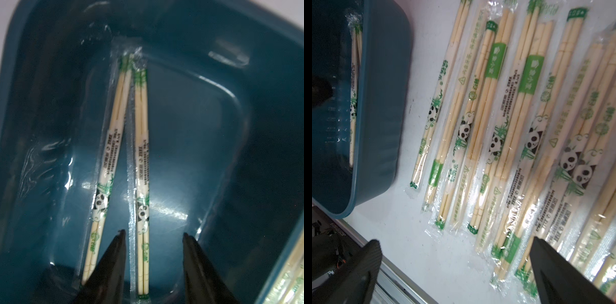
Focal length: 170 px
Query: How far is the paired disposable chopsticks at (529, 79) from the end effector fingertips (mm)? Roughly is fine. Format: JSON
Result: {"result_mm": 129}
